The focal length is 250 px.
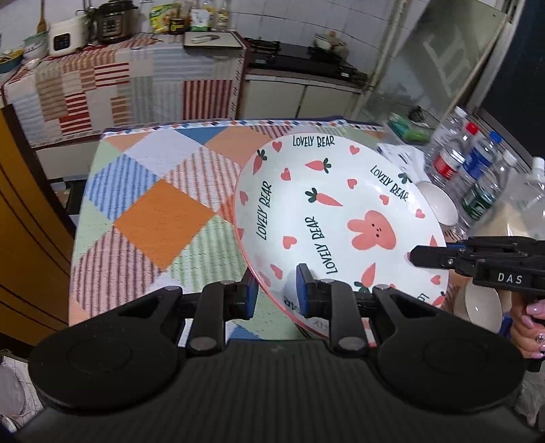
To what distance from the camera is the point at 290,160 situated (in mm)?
220

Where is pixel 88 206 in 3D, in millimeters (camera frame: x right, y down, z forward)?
(-321, -6, 348)

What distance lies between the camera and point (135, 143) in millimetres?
468

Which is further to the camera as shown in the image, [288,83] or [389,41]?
[288,83]

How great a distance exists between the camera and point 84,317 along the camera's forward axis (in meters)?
0.24

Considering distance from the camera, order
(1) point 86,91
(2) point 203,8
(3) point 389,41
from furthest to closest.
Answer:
(2) point 203,8, (3) point 389,41, (1) point 86,91

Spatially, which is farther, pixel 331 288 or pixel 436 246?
pixel 436 246

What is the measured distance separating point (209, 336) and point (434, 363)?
61 mm

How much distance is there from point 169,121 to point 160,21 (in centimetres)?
64.0

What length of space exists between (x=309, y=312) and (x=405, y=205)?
17.3 cm

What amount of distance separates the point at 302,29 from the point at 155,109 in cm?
109.0

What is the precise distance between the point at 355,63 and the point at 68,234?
179.8 centimetres

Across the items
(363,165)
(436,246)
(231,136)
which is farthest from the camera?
(231,136)

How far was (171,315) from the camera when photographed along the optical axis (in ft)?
0.25

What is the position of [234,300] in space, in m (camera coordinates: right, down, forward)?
(-0.017, 0.038, 0.101)

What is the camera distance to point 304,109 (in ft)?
4.69

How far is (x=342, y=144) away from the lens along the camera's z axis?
9.40 inches

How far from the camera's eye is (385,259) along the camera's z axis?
0.20 metres

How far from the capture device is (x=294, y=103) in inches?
54.57

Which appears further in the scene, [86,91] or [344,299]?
[86,91]

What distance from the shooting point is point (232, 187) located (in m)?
0.44

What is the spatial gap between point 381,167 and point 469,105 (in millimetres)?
985

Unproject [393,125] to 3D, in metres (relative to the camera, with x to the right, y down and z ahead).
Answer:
(0.318, -0.226, 0.610)
